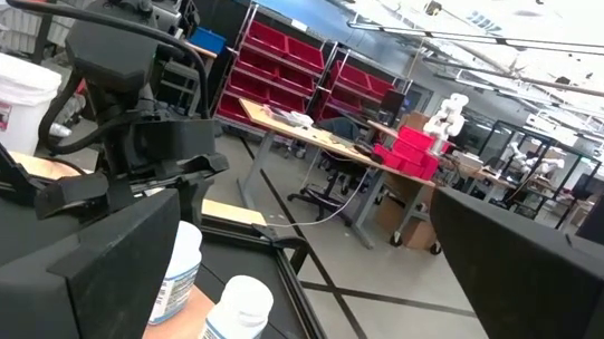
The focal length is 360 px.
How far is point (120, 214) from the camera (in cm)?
8.5
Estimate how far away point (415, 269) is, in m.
3.143
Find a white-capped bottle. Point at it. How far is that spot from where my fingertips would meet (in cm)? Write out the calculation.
Where the fingertips would meet: pixel (304, 200), depth ≈ 10.9 cm
White-capped bottle: pixel (237, 320), depth ≈ 26.9 cm
Ahead = object depth - fingertip depth = 26.9 - 10.9 = 16.0 cm
Right of the fingertips ≈ -3.5 cm
Down from the fingertips ≈ 11.7 cm
Total distance = √(ahead² + right² + down²) = √(16.0² + (-3.5)² + 11.7²) = 20.1 cm
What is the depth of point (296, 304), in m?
0.661
